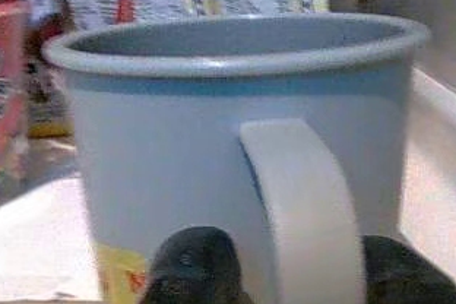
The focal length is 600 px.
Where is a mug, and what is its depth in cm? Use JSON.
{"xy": [253, 127], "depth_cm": 10.2}
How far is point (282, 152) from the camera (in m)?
0.09
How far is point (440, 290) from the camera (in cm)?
7.7
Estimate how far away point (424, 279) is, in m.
0.08
